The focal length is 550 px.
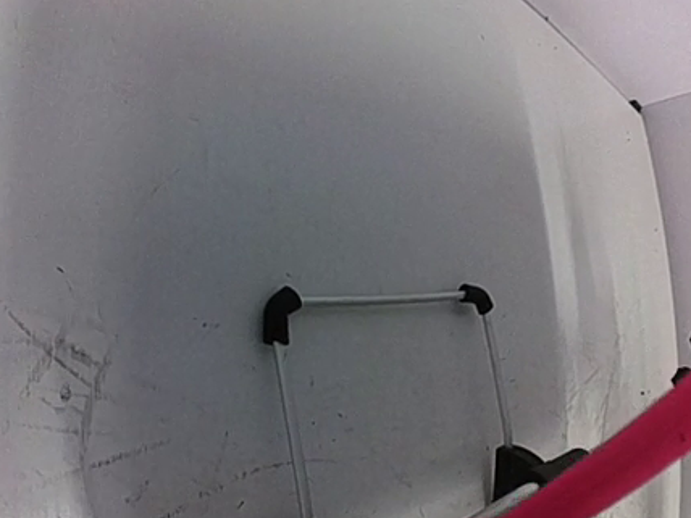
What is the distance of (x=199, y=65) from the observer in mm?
231

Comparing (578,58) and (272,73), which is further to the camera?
(578,58)

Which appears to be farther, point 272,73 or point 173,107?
point 272,73

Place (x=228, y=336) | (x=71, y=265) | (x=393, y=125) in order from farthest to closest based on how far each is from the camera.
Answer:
(x=393, y=125)
(x=228, y=336)
(x=71, y=265)

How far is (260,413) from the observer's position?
0.720 feet

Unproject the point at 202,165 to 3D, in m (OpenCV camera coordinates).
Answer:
(-0.060, -0.040, 0.224)

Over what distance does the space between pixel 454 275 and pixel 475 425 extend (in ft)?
0.30

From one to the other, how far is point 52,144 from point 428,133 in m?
0.23

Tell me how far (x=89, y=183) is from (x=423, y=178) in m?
0.20

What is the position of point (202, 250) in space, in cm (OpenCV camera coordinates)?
(-5.7, -0.4, 21.7)

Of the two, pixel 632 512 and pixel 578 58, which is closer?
pixel 632 512

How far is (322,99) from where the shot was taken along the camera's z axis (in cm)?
27.9

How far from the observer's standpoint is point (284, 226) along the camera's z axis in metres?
0.25

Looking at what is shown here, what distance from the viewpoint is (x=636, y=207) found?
627mm

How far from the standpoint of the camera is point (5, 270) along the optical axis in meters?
0.16

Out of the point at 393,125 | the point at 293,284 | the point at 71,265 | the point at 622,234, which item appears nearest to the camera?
the point at 71,265

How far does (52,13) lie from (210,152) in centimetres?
9.1

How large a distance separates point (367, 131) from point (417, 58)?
87mm

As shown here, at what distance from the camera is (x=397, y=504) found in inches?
10.31

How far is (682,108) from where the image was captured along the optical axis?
0.74 meters

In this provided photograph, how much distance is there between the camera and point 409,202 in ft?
1.02

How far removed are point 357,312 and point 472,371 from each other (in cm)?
10.0

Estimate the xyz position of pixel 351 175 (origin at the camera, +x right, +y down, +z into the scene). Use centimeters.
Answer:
(0.3, -4.3, 28.3)
